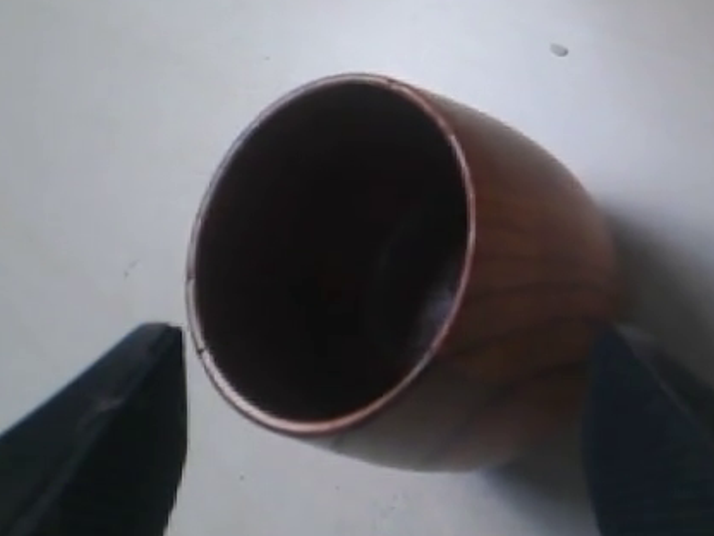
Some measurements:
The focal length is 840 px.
How far forward must the end effector still travel before its fingertips draw level with the wooden cup at pixel (x=402, y=272) (centimeters)? Format: JSON
Answer:
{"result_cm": 9.0}
Measure the sideways offset of the wooden cup at pixel (x=402, y=272) from the jaws. [centimeters] Format: JSON Count right as positive.
Answer:
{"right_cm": 0.4}
